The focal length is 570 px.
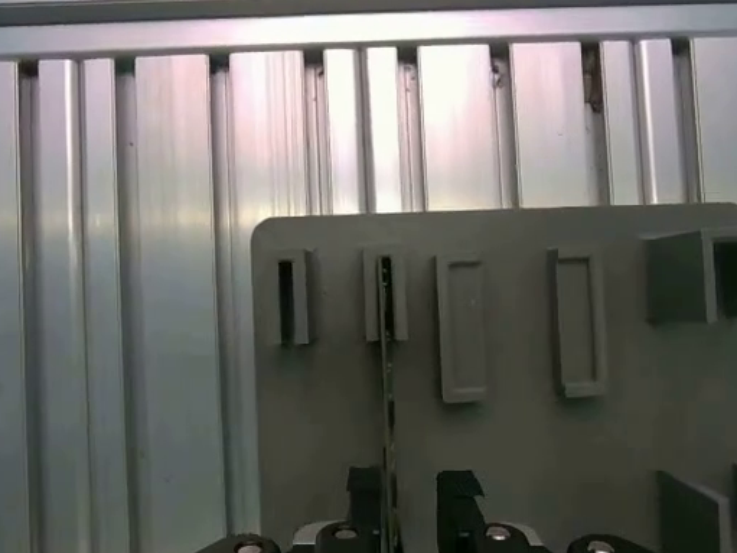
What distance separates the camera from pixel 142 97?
23.9 cm

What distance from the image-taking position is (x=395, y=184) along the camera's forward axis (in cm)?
23.9

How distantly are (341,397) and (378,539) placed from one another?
0.117 metres

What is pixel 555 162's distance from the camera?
0.791 feet

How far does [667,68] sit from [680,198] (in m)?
0.057

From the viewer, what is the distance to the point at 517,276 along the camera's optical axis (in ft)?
0.754

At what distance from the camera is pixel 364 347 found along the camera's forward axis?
0.228 m

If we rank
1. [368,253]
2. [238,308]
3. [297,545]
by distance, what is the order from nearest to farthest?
1. [297,545]
2. [368,253]
3. [238,308]

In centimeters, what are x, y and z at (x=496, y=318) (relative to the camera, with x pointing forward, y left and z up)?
(22.9, -5.1, -1.7)

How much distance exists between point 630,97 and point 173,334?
21.8 cm

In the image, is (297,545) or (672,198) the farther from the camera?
(672,198)

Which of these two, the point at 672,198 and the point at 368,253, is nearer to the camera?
the point at 368,253

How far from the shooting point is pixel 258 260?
23.0 centimetres

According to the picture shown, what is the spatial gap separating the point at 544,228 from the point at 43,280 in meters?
0.207

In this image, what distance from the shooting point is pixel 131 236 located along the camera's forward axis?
23.8cm

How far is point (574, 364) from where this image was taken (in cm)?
22.2

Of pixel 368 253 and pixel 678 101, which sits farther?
pixel 678 101

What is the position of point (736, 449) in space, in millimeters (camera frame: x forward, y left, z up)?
(231, -150, -71)

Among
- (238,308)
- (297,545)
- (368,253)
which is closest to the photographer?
(297,545)

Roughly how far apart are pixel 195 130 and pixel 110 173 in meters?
0.040

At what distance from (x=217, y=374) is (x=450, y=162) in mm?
131

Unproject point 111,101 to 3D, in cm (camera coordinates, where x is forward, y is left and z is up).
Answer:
(23.8, 10.8, 7.3)

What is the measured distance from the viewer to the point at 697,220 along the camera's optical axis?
0.235 m
